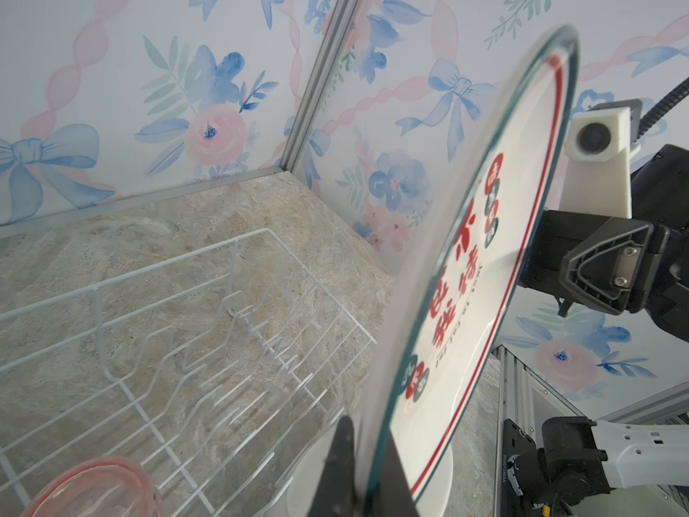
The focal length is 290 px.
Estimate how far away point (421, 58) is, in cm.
59.0
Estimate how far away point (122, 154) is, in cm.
43.2
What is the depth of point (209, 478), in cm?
29.2
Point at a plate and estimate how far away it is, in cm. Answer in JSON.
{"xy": [463, 264], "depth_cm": 12.9}
